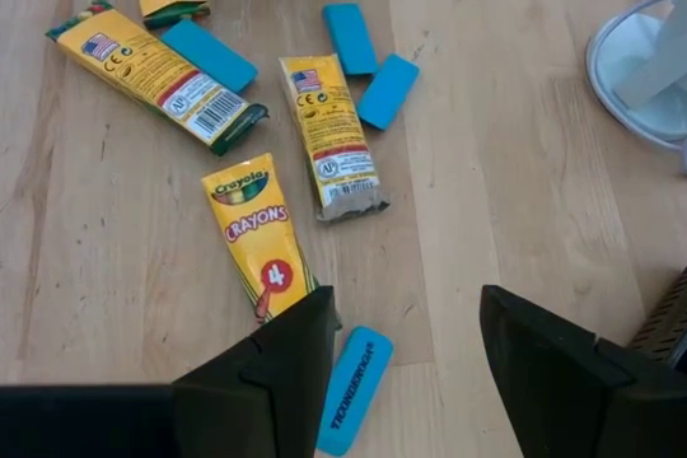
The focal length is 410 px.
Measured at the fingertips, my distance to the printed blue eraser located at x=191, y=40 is 7.9 inches.
